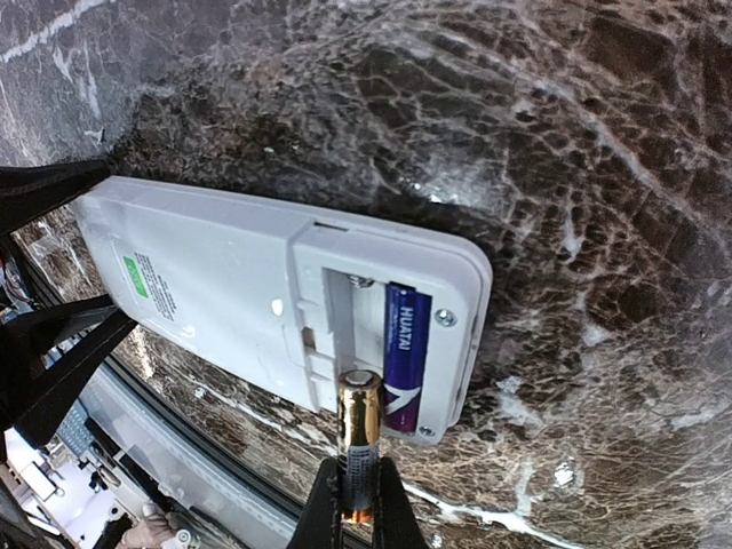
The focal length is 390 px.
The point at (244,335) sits 0.095 m from the camera.
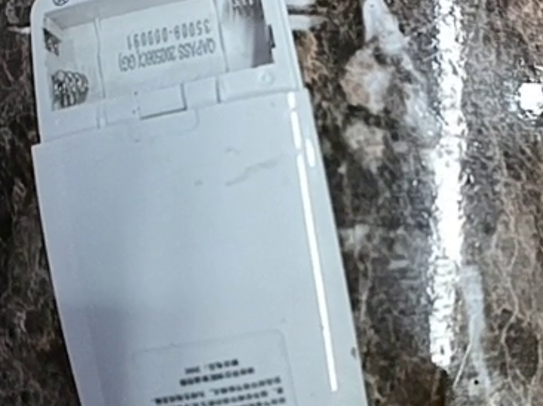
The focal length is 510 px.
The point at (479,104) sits 0.107 m from the camera.
